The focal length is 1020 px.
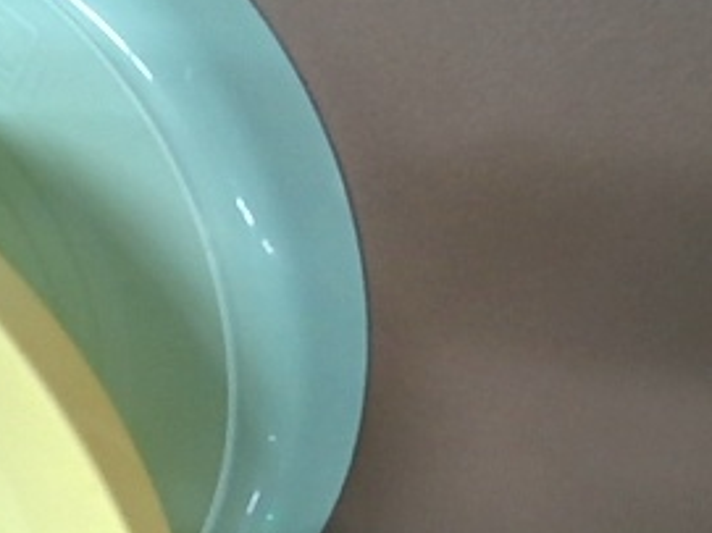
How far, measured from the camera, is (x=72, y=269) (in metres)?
0.192

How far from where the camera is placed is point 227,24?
0.560 feet

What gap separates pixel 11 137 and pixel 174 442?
6.6 cm

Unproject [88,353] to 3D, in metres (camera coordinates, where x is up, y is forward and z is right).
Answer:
(-0.017, 0.196, -0.053)

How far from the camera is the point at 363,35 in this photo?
170mm

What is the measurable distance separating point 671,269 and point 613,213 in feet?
0.041

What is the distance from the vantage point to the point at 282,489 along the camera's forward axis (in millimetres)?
193

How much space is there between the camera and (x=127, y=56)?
17.3cm

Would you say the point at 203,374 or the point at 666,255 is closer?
the point at 666,255

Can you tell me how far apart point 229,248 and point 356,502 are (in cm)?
5.5

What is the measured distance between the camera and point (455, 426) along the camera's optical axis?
18.4 centimetres

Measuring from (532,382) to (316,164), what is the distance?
0.172ft

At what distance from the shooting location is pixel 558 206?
6.61 inches

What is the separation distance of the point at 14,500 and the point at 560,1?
0.117m

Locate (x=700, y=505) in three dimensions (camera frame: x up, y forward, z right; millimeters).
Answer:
(-40, 174, 58)

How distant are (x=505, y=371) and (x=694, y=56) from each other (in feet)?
0.193

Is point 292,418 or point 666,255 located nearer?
point 666,255

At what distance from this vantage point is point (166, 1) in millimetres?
171

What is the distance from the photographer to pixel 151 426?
0.196 meters

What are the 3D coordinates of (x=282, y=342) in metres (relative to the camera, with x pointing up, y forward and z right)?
(-0.014, 0.180, -0.013)
